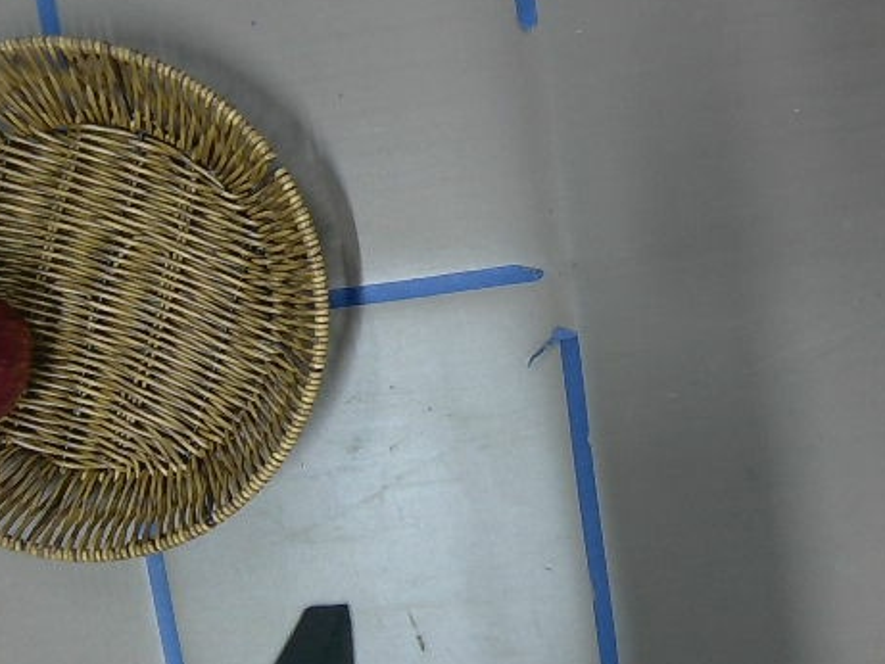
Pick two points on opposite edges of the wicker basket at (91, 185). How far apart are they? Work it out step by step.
Actual span: about 24.6 cm
Edges: (120, 48), (120, 557)
Apparent span = 557 - 48 = 509 px
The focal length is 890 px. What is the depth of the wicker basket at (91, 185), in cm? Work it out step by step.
Depth = focal length * actual span / apparent span = 890 * 24.6 / 509 = 43.0 cm
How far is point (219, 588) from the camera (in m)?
0.479
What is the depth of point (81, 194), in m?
0.451
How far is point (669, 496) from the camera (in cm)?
46.9
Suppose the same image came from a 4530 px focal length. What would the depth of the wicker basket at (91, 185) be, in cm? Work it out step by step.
Depth = focal length * actual span / apparent span = 4530 * 24.6 / 509 = 218.9 cm
